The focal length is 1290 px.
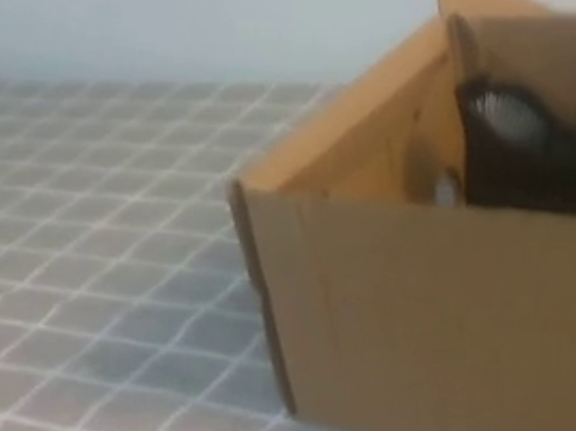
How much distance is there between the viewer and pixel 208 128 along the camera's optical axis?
0.975 m

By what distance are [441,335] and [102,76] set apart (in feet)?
2.168

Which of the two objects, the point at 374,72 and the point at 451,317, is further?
the point at 374,72

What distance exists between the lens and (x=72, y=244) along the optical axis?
2.739ft

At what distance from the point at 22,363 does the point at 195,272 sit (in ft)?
0.383

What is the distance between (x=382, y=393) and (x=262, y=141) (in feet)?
1.254

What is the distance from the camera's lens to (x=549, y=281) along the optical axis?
19.38 inches

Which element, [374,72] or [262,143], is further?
[262,143]

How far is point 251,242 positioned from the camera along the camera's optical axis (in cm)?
56.9

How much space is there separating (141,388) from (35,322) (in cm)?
11.7

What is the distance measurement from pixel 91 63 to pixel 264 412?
586mm

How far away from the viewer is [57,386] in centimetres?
68.1

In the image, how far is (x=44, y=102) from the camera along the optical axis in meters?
1.116

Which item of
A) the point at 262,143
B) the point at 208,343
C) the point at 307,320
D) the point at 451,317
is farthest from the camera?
the point at 262,143

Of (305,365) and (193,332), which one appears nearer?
(305,365)

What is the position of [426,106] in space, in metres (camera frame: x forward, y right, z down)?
(0.673, 0.071, -0.056)

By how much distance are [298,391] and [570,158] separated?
166 millimetres

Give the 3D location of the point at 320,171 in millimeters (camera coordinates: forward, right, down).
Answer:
(597, 15, -20)

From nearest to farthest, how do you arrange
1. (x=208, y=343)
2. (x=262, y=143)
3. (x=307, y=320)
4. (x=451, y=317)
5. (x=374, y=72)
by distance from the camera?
(x=451, y=317), (x=307, y=320), (x=374, y=72), (x=208, y=343), (x=262, y=143)

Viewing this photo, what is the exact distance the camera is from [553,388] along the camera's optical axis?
51.7 centimetres

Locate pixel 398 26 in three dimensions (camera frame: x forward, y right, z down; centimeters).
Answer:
(95.5, 8.1, -13.9)

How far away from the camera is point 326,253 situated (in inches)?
21.55

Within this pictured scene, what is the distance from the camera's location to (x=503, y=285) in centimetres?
50.5
